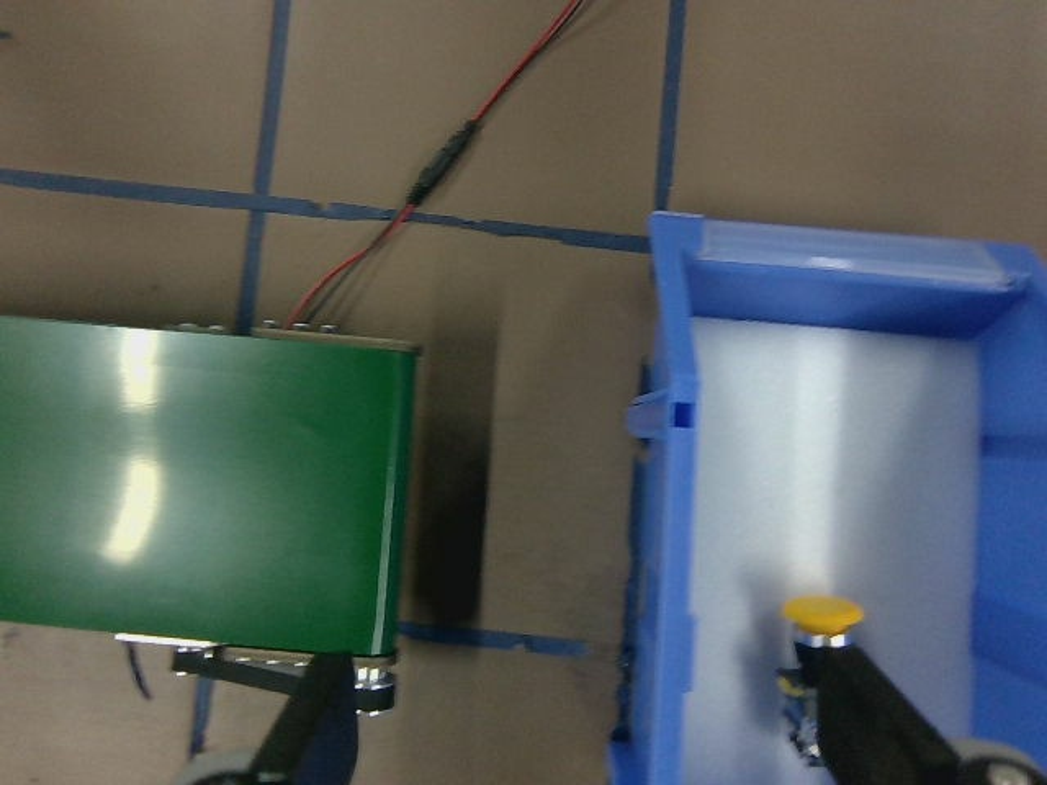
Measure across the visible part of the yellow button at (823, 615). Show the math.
Actual size ≈ 3.7 cm
Edge pixels: (784, 615), (862, 615)
Apparent size = 862 - 784 = 78 px
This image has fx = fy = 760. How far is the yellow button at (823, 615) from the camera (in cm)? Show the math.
Distance = focal length × actual size / apparent size = 760 × 3.7 / 78 = 36.1 cm
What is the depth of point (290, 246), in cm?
44.9
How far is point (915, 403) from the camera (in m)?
0.414
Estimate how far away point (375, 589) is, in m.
0.368
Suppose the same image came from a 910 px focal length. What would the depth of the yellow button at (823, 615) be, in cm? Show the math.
Distance = focal length × actual size / apparent size = 910 × 3.7 / 78 = 43.2 cm
